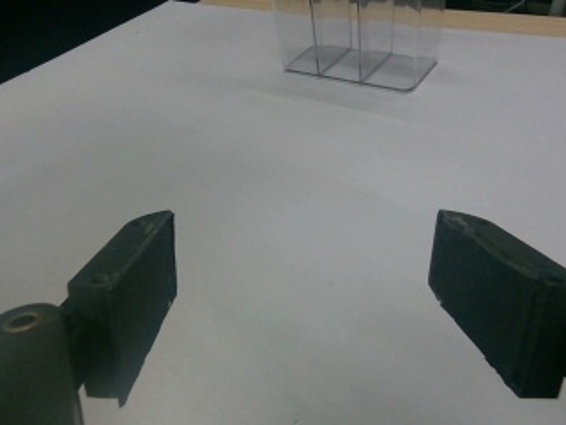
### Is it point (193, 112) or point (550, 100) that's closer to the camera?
Pretty sure it's point (550, 100).

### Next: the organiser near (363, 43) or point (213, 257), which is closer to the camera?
Point (213, 257) is the nearer one.

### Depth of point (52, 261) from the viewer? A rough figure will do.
Roughly 23 centimeters from the viewpoint.

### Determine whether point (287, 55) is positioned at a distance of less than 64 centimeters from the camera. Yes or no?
Yes

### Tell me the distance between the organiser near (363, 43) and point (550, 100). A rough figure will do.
Somewhere around 13 centimeters.

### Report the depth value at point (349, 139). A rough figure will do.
27 centimeters, roughly.

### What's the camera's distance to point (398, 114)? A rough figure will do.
I'd say 28 centimeters.

